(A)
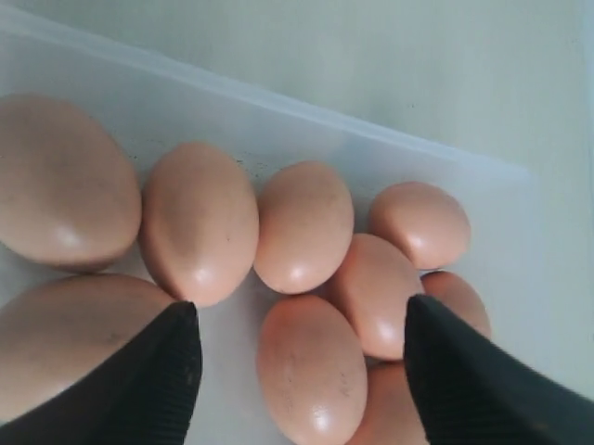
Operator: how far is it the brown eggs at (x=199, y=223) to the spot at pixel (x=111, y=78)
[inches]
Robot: 3.0 in
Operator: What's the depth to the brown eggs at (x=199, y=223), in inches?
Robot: 5.8 in
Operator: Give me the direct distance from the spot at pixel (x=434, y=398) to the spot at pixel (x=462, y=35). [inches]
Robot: 11.3 in
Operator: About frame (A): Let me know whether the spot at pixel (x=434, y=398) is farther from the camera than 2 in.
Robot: Yes
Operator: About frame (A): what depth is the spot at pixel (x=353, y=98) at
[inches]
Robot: 9.9 in
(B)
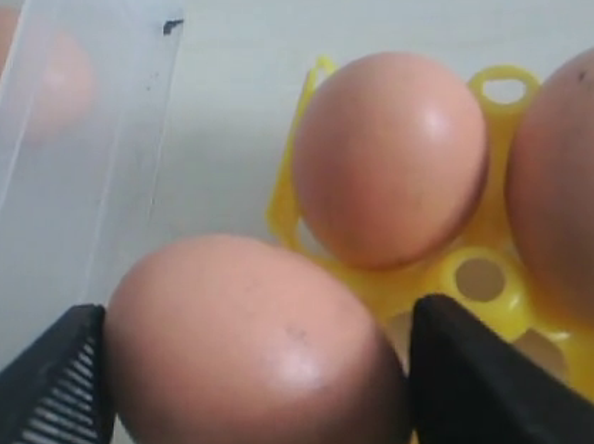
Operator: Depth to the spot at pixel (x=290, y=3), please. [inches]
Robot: 9.4 in
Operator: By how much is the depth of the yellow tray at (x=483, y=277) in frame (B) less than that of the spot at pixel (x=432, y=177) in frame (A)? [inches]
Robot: 5.5 in
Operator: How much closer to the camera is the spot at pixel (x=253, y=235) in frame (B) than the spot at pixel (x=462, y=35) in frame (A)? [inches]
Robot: 4.6 in
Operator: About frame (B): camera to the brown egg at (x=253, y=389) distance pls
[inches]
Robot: 3.9 in
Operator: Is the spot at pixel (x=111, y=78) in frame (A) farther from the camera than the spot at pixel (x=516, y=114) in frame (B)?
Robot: Yes
